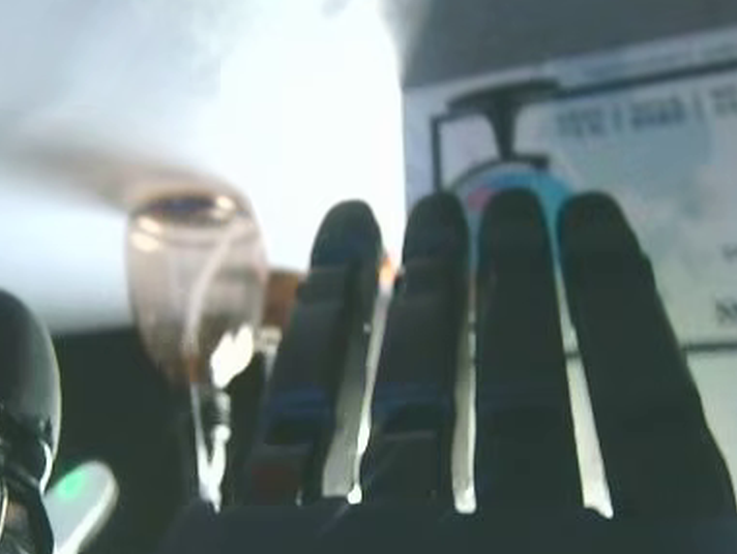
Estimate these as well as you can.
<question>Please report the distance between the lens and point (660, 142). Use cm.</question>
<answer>20.8</answer>
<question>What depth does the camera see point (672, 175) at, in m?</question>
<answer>0.204</answer>
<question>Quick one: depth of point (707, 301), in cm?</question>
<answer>19.2</answer>
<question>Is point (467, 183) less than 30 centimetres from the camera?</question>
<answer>Yes.</answer>
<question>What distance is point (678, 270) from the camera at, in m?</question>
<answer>0.197</answer>
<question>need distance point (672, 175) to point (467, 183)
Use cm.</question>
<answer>6.5</answer>
